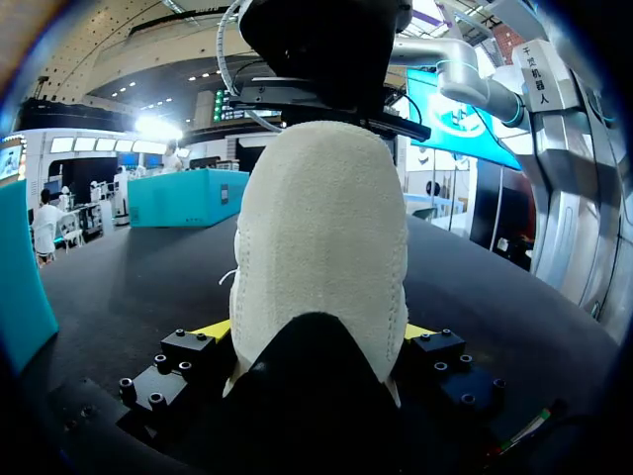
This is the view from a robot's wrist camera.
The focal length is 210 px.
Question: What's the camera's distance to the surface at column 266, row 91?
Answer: Maybe 4.1 inches.

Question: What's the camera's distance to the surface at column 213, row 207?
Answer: Maybe 18.4 inches.

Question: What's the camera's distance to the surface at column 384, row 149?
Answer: Maybe 2.9 inches.

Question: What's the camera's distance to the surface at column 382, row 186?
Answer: Maybe 2.9 inches.

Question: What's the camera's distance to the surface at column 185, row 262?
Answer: Maybe 9.9 inches.

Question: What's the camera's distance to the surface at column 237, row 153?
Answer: Maybe 192.9 inches.

